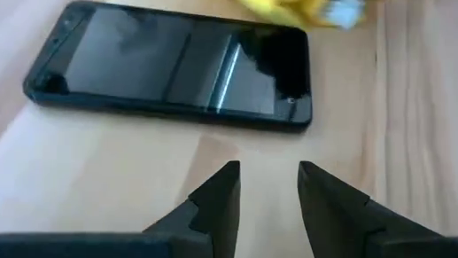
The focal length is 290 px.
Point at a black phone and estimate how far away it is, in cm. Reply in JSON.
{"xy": [135, 59], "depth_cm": 16.6}
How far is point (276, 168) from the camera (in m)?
0.147
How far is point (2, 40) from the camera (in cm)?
16.9
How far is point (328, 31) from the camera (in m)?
0.200
